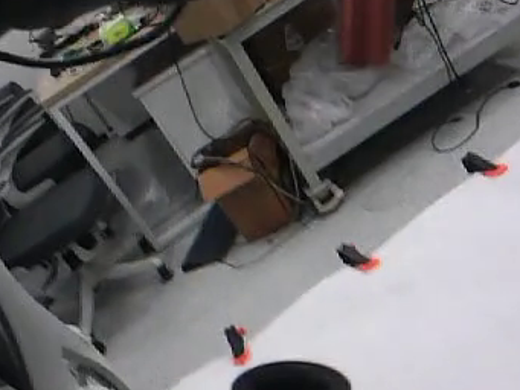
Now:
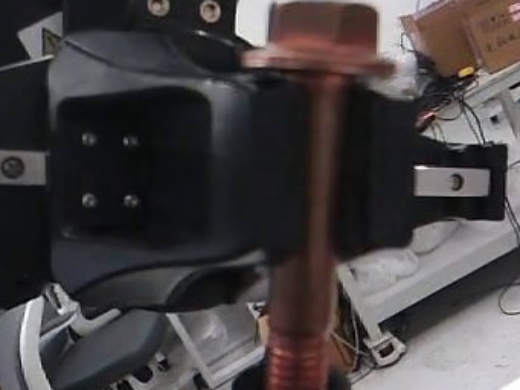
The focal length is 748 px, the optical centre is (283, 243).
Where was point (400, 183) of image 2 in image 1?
moved
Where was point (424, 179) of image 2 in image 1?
out of view
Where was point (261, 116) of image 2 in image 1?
moved
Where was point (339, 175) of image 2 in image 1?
moved
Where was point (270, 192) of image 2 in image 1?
moved
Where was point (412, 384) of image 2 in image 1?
[353, 227]
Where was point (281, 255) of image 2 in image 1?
moved
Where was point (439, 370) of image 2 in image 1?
[379, 211]
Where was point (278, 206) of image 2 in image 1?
out of view
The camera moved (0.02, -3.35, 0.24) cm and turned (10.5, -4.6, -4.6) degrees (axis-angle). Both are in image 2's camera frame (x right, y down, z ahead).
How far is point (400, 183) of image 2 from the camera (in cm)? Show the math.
Same point in image 1: it moved, so can't triangulate
Depth by eye ~ 9.9 cm
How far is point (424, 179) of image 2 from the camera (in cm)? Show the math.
Same point in image 1: out of view, so can't triangulate
Depth by eye ~ 18.2 cm
